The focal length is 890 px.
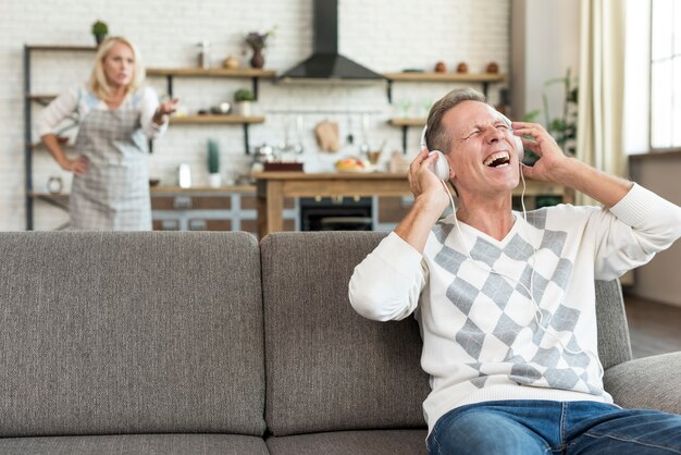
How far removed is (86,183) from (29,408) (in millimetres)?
2698

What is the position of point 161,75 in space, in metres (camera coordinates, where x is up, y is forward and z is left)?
(1.31, 7.71, 1.54)

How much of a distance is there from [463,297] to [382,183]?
3769 millimetres

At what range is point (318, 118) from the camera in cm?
802

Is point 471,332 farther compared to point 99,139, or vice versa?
point 99,139

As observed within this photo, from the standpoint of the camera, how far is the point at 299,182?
212 inches

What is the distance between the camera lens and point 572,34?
7.54 meters

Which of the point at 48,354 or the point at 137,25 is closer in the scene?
the point at 48,354

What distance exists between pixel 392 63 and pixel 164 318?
21.2ft

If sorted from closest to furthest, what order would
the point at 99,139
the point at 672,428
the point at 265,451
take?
the point at 672,428 → the point at 265,451 → the point at 99,139

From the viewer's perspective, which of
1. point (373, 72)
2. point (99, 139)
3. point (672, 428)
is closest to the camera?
point (672, 428)

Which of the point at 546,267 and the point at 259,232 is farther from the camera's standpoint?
the point at 259,232

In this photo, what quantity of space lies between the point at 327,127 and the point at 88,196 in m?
3.84

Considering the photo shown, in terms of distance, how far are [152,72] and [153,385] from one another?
604 cm

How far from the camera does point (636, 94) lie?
21.8 ft

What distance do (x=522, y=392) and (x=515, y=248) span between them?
329mm

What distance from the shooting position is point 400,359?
6.40 feet

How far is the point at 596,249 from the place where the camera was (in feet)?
6.27

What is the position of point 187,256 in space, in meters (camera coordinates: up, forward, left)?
(-0.06, 1.98, 0.34)

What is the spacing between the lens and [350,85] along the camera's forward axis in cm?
805

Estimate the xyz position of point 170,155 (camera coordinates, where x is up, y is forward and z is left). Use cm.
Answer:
(63, 775, 148)

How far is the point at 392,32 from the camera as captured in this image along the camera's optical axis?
8078 mm

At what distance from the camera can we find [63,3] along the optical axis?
24.7ft
